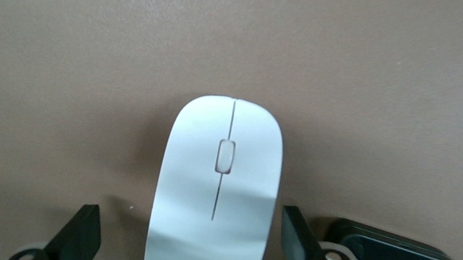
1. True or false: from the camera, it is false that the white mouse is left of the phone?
False
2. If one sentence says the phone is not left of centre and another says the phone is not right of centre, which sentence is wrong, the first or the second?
The second
